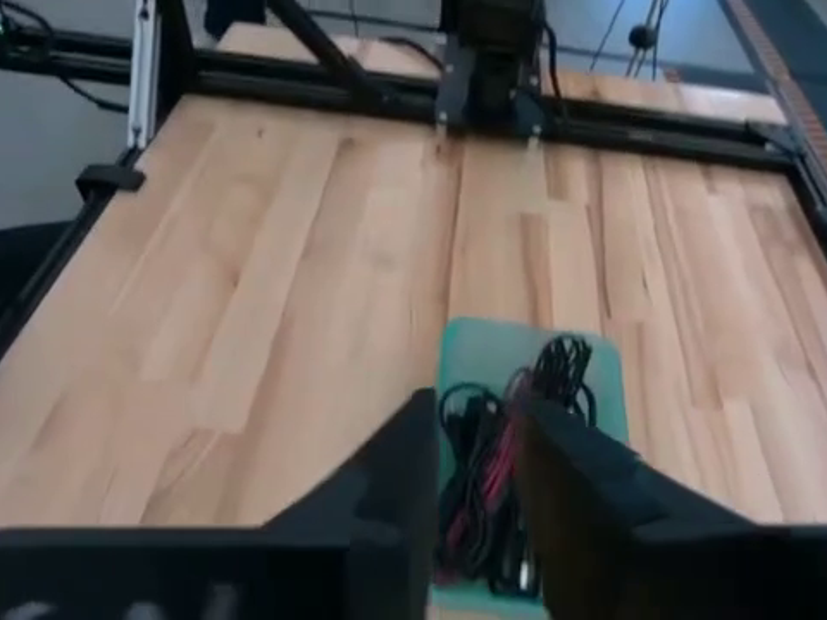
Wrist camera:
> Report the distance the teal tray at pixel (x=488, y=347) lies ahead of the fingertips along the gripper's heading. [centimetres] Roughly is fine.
That'd be 30 centimetres.
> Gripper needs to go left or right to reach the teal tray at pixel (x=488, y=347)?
Right.
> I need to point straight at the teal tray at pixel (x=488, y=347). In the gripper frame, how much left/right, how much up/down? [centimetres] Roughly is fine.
Go 3 centimetres to the right and 12 centimetres down.
